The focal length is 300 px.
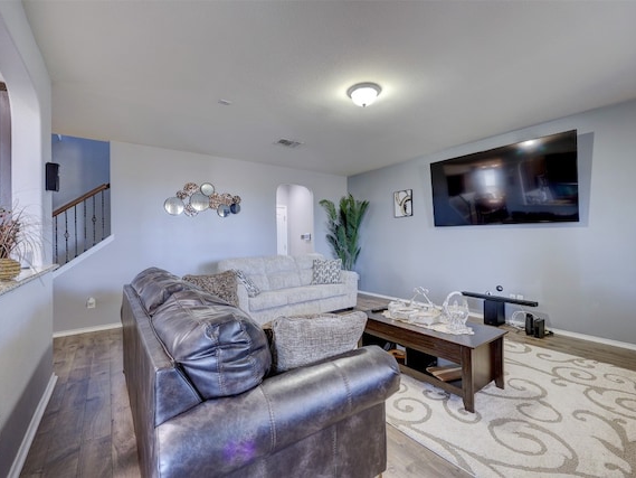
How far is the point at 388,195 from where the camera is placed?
18.7ft

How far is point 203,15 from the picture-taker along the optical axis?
187cm

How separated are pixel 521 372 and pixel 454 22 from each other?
2764mm

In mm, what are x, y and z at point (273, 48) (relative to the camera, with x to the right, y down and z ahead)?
(-329, -1390, 2192)

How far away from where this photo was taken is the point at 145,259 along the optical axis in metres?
4.28

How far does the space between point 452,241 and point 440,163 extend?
1203 millimetres

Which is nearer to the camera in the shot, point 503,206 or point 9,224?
point 9,224

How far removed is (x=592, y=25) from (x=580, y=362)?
2.74 m

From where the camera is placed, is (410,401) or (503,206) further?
(503,206)

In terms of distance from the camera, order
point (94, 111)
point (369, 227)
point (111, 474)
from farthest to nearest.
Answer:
point (369, 227)
point (94, 111)
point (111, 474)

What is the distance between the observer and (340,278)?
4.82 meters

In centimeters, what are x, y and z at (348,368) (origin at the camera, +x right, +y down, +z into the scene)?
(12, 54, 124)

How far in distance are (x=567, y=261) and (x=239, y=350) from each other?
13.5 feet

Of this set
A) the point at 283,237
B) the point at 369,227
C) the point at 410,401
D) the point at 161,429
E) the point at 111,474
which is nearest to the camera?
the point at 161,429

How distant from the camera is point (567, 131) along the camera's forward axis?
3.40 metres

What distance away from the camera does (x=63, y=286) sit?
3.69 m

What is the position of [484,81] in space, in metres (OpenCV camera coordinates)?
(1.48, -1.40, 2.67)

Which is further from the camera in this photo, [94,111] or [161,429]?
[94,111]

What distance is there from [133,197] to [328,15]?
3.62 meters

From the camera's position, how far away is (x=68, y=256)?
4.37 metres

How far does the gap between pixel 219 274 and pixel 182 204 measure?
1615mm

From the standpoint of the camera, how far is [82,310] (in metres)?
3.82

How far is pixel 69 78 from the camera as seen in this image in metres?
2.53
